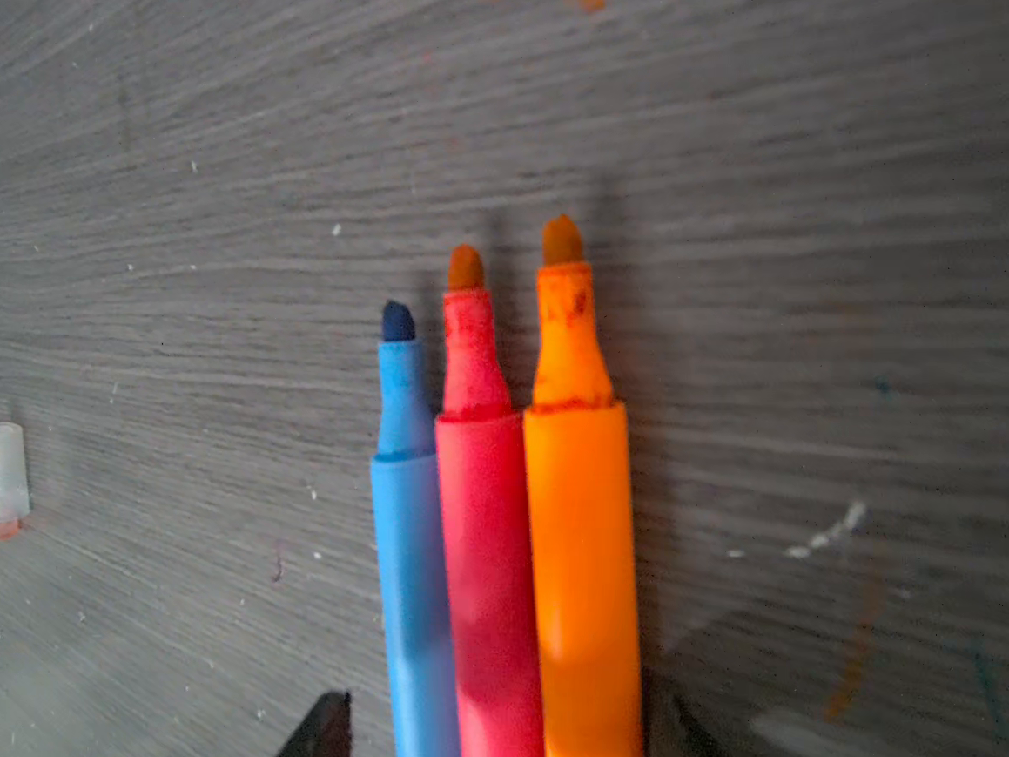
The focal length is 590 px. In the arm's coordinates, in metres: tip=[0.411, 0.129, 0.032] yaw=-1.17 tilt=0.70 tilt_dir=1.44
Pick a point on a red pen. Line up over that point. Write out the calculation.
Red pen: at (478, 427)
Where the gripper would land: (508, 710)
Error right in the picture ≈ -0.004 m
Error up in the picture ≈ 0.044 m
Picture right, in the arm's axes = (cos(yaw), sin(yaw)) = (cos(-1.17), sin(-1.17)) = (0.390, -0.921)
Picture up, in the arm's axes = (-sin(yaw), cos(yaw)) = (0.921, 0.390)
Move = error right × picture right + error up × picture up = -0.004 × (0.390, -0.921) + 0.044 × (0.921, 0.390) = (0.039, 0.021) m
Goal = tip + move = (0.411, 0.129) + (0.039, 0.021) = (0.450, 0.150) m
Length of the move = √(0.039² + 0.021²) = 0.044 m
Lined up before the move (within 0.02 m)? 0.044 ≥ 0.02, so no
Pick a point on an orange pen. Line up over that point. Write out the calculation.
Orange pen: at (576, 415)
Where the gripper would land: (508, 710)
Error right in the picture ≈ 0.012 m
Error up in the picture ≈ 0.047 m
Picture right, in the arm's axes = (cos(yaw), sin(yaw)) = (cos(-1.17), sin(-1.17)) = (0.390, -0.921)
Picture up, in the arm's axes = (-sin(yaw), cos(yaw)) = (0.921, 0.390)
Move = error right × picture right + error up × picture up = 0.012 × (0.390, -0.921) + 0.047 × (0.921, 0.390) = (0.048, 0.007) m
Goal = tip + move = (0.411, 0.129) + (0.048, 0.007) = (0.459, 0.136) m
Length of the move = √(0.048² + 0.007²) = 0.049 m
Lined up before the move (within 0.02 m)? 0.049 ≥ 0.02, so no
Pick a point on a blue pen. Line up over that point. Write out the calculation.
Blue pen: at (402, 466)
Where the gripper would land: (508, 710)
Error right in the picture ≈ -0.021 m
Error up in the picture ≈ 0.036 m
Picture right, in the arm's axes = (cos(yaw), sin(yaw)) = (cos(-1.17), sin(-1.17)) = (0.390, -0.921)
Picture up, in the arm's axes = (-sin(yaw), cos(yaw)) = (0.921, 0.390)
Move = error right × picture right + error up × picture up = -0.021 × (0.390, -0.921) + 0.036 × (0.921, 0.390) = (0.025, 0.033) m
Goal = tip + move = (0.411, 0.129) + (0.025, 0.033) = (0.436, 0.162) m
Length of the move = √(0.025² + 0.033²) = 0.041 m
Lined up before the move (within 0.02 m)? 0.041 ≥ 0.02, so no
